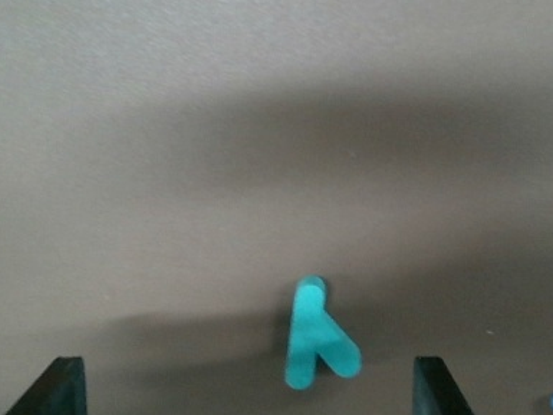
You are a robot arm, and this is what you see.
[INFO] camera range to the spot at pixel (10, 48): 164 mm
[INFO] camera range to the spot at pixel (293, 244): 175 mm
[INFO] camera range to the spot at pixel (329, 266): 176 mm
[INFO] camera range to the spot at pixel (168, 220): 175 mm
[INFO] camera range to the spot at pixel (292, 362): 177 mm
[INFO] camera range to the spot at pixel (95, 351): 188 mm
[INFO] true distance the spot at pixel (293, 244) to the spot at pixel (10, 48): 104 mm
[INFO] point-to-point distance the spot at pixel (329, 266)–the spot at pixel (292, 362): 32 mm
